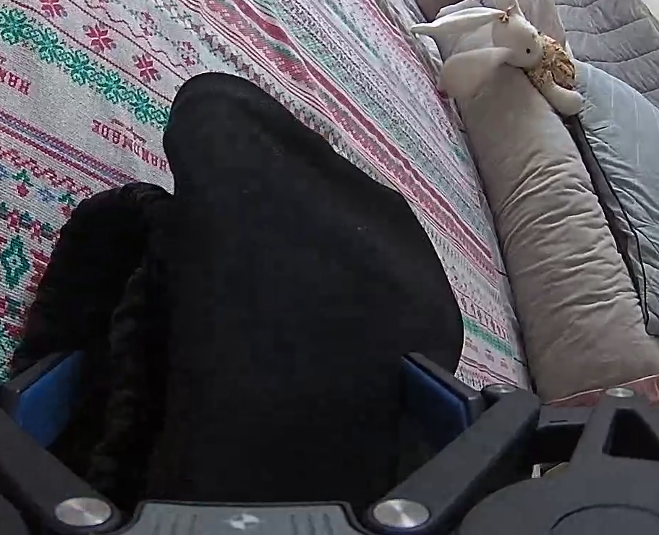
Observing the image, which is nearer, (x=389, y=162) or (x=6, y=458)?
(x=6, y=458)

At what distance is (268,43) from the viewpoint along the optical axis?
36.5cm

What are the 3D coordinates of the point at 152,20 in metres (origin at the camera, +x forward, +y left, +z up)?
(0.255, 0.092, 0.132)

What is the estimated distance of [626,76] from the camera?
1.37 metres

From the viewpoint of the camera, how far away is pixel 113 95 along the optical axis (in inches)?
8.50

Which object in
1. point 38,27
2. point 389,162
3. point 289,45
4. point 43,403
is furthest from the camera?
point 389,162

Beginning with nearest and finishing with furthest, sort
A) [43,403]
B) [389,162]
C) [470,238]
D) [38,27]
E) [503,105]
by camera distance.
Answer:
[43,403], [38,27], [389,162], [470,238], [503,105]

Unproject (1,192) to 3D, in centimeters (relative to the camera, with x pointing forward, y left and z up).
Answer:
(15.6, 11.0, 2.5)

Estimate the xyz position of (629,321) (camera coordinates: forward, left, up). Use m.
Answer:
(0.698, -0.442, -0.083)

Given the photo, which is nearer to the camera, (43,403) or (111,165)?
(43,403)

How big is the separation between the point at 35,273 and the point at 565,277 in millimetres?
725

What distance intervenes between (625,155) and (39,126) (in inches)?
37.00

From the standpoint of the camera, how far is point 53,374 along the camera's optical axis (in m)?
0.11

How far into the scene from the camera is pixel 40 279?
16.3cm

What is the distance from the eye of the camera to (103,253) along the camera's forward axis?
0.16 meters

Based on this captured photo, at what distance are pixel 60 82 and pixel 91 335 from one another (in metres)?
0.11

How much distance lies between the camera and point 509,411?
0.09m

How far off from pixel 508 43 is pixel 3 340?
0.93 meters

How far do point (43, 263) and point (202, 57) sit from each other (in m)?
0.17

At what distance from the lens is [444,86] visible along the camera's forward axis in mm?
874

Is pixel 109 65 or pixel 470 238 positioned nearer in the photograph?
pixel 109 65

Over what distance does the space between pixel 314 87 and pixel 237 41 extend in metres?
0.10

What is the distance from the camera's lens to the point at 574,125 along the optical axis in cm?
92.5
